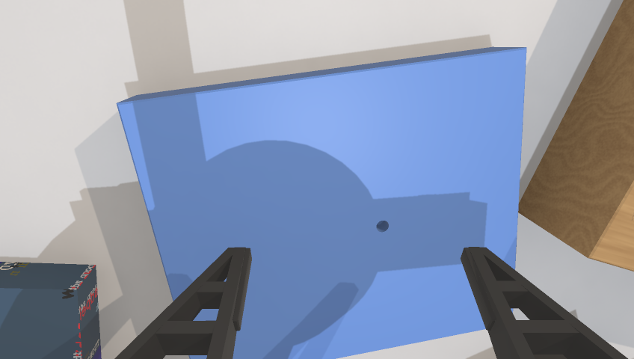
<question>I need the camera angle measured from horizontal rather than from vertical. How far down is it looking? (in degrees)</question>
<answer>70</answer>
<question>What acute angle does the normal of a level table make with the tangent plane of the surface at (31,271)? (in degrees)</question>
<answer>0</answer>
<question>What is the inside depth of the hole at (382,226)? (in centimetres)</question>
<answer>0.5</answer>
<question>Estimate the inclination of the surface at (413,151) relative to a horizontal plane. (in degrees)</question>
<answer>0</answer>
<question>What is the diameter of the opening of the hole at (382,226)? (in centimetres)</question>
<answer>0.4</answer>
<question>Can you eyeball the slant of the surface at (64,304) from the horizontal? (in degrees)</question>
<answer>0</answer>
